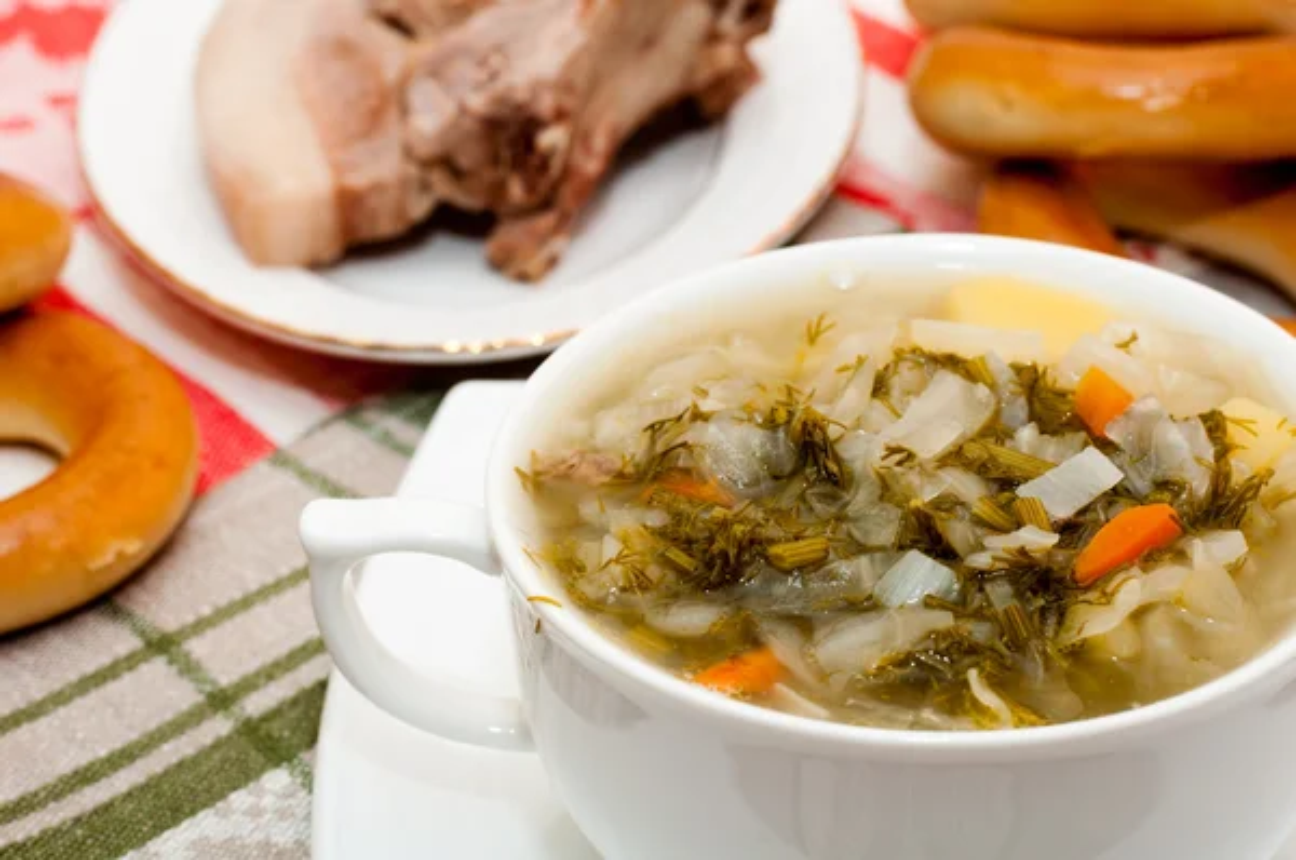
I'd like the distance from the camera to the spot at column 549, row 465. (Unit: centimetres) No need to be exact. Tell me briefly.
33 cm, roughly.
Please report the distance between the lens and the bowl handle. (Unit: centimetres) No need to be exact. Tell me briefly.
33 cm.
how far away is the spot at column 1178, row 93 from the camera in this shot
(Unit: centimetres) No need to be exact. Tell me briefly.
Estimated at 47 cm.
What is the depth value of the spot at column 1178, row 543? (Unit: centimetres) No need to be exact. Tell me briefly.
31 cm.
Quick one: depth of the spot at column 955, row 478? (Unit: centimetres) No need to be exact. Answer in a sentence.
The camera is 32 cm from the spot at column 955, row 478.
